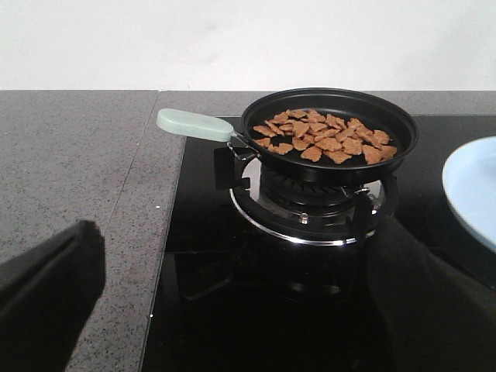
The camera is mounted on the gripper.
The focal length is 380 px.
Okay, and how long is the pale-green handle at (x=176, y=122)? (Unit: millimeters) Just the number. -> 62
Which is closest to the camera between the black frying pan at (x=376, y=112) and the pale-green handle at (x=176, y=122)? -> pale-green handle
